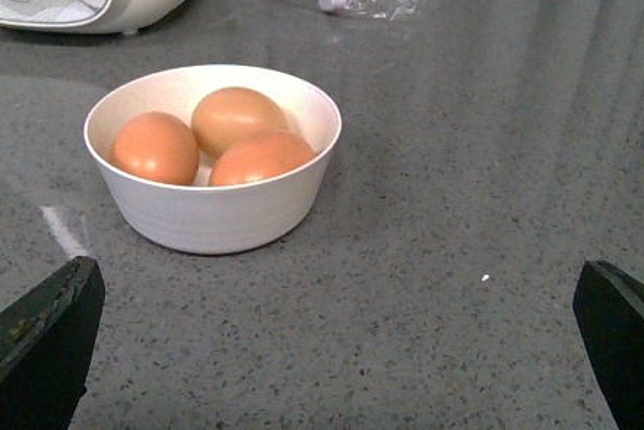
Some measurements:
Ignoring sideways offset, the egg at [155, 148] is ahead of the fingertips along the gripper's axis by 14.9 cm.
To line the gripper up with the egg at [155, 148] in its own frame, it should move 6.5 cm left and 6.2 cm down.
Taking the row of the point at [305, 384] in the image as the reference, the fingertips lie above it.
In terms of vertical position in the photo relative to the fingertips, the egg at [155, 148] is further up.
